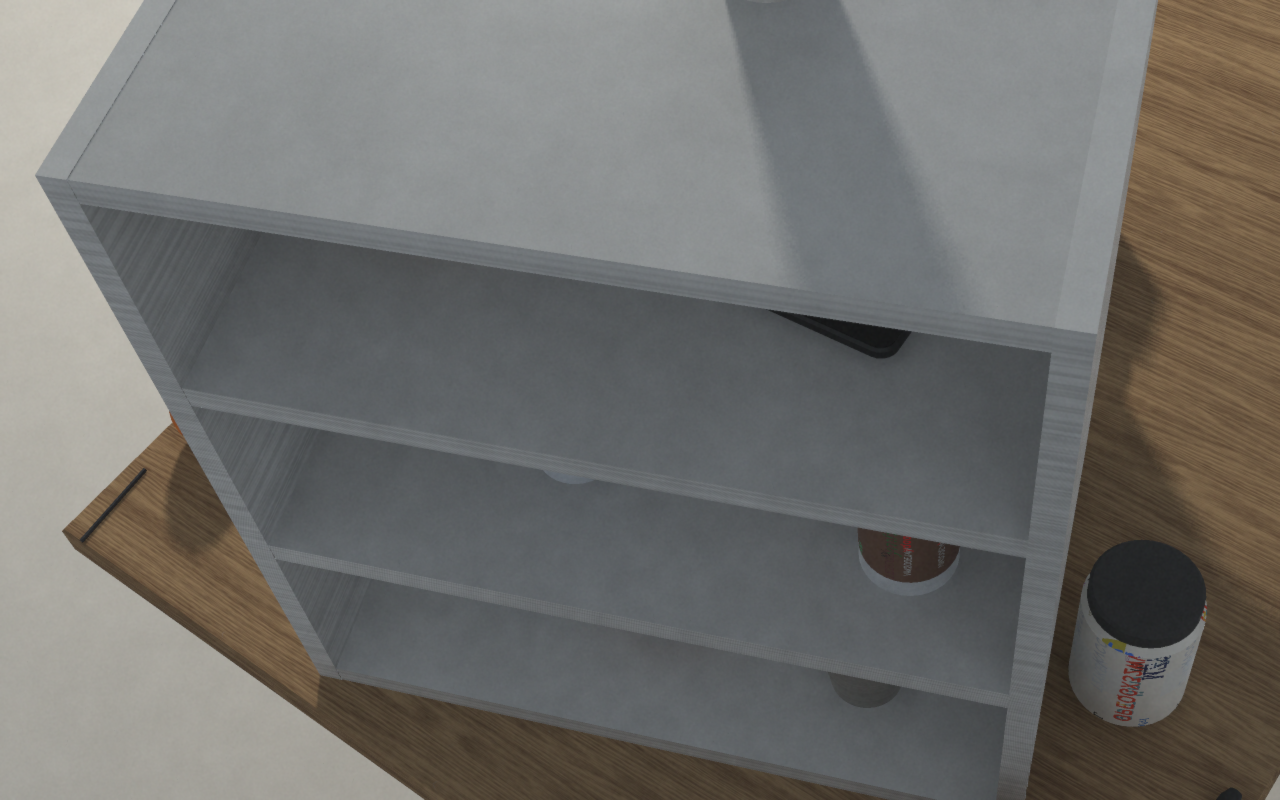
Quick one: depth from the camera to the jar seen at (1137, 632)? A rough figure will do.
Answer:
103cm
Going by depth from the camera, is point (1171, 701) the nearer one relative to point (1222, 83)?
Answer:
yes
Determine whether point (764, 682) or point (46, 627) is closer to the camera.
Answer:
point (764, 682)
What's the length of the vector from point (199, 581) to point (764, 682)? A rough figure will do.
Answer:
41cm
